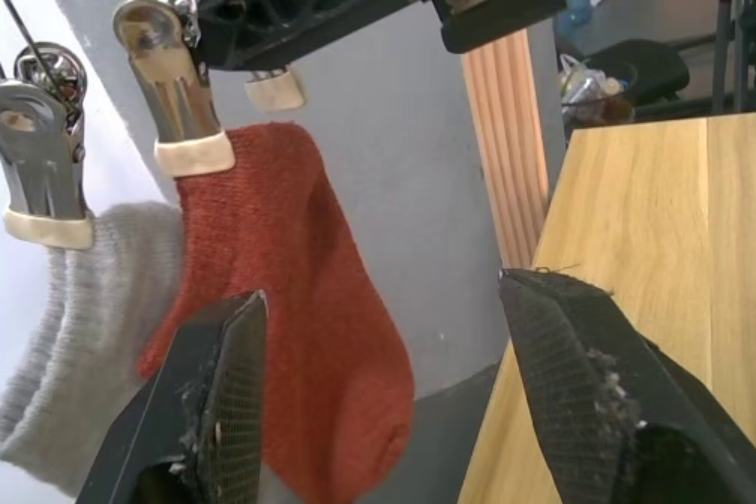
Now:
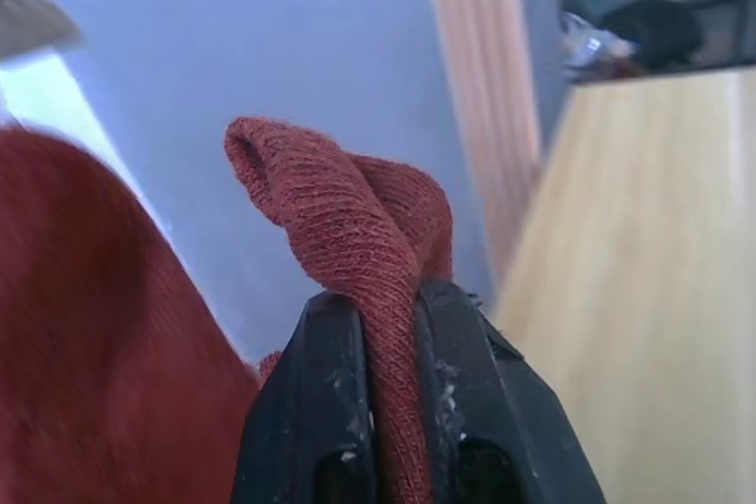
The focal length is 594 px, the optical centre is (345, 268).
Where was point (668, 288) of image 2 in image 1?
[652, 287]
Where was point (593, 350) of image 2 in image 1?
hidden
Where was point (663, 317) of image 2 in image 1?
[648, 307]
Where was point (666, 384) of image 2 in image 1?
hidden
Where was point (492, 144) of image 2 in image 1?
[510, 177]
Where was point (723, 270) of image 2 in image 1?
[693, 273]
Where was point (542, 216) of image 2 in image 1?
[553, 234]
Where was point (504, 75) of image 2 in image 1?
[521, 122]
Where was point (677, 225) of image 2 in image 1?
[658, 240]
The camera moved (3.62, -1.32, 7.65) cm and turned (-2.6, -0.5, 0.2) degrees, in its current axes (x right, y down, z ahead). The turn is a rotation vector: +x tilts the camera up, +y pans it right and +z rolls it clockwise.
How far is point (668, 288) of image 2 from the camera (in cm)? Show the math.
In image 1: (652, 287)
Lens distortion: small
Corrected for the turn = (652, 287) rotated by (2.6, 0.5, -0.2) degrees = (658, 259)
Shift in y = 259 - 288 = -29 px
Pixels from centre = 259 - 268 = -9 px
Depth = (focal length * move down - pixels from centre * move ahead) / shift = (594 * (-1.32) - (-9) * 7.65) / (-29) = (-784.08 - (-68.85)) / (-29) = -715.23 / (-29) = 24.7 cm
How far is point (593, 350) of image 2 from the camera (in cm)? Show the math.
In image 1: hidden, so can't triangulate
Depth: about 23.2 cm
